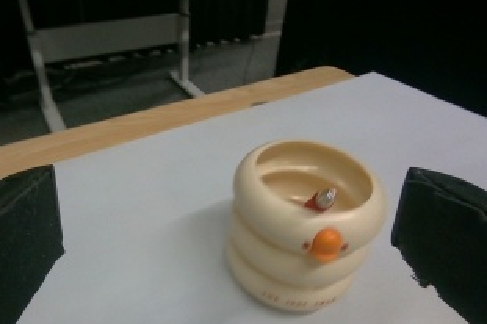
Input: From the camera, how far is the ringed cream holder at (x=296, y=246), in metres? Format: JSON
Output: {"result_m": 0.205}
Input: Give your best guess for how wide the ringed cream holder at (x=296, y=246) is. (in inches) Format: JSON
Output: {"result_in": 3.9}
